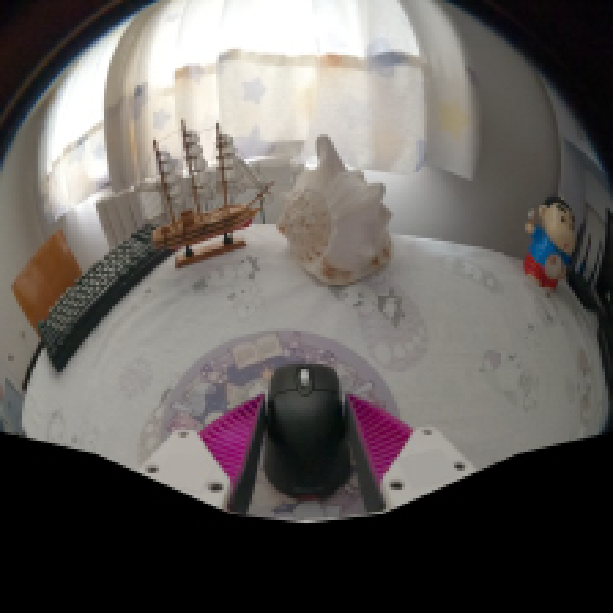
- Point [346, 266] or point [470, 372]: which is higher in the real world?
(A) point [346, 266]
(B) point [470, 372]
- (A)
